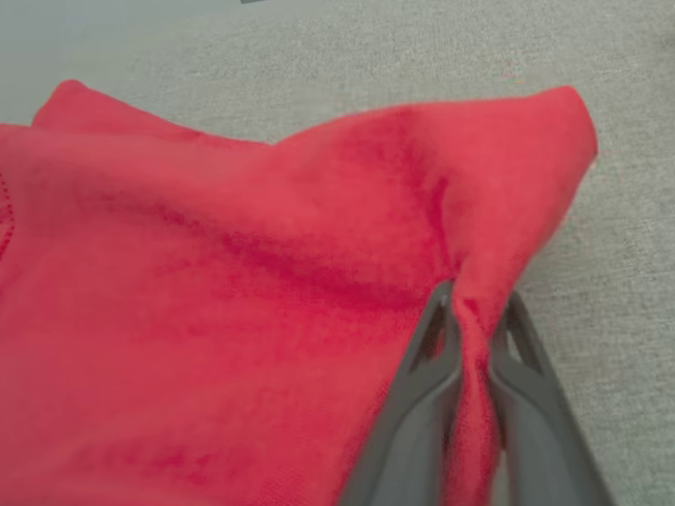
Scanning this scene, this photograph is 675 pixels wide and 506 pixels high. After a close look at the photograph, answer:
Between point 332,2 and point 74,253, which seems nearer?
point 74,253

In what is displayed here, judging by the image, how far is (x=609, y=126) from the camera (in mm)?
179

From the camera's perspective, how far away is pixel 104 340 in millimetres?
151

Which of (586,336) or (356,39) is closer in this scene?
(586,336)

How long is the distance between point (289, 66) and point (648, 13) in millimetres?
185

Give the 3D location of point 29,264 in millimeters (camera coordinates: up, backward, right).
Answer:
(-4, -180, -93)

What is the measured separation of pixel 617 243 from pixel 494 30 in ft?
0.494

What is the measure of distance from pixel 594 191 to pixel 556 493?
0.130 m

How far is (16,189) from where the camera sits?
187 millimetres

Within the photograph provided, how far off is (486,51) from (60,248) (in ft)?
0.621

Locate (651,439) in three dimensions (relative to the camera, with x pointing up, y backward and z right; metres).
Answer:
(-0.046, -0.110, 0.075)

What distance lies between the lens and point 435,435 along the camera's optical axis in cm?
6.8

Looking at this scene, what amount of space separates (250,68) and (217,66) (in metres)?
0.023

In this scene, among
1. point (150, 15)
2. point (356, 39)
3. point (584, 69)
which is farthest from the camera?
point (150, 15)

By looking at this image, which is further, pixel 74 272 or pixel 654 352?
pixel 74 272

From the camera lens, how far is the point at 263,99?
262 mm

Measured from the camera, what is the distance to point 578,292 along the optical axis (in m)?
0.140

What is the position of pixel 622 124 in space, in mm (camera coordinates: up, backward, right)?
(49, -177, 107)

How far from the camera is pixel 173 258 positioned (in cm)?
15.5

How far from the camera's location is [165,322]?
147mm

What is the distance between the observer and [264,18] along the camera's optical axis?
0.342 meters

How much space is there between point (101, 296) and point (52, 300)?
1.6 cm

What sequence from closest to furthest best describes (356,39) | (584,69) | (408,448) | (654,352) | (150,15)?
(408,448) < (654,352) < (584,69) < (356,39) < (150,15)
